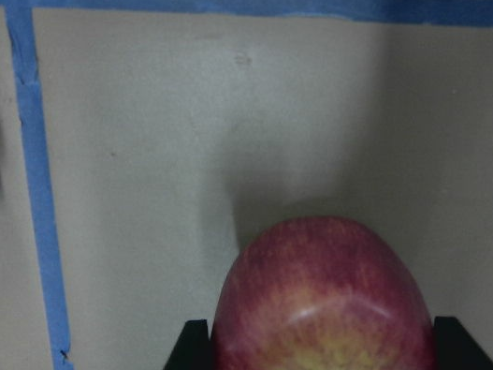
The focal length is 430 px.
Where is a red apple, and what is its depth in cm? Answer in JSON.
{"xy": [323, 318], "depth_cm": 13.1}
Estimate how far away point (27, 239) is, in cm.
19.5
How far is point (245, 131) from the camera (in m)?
0.17
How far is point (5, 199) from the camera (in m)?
0.19
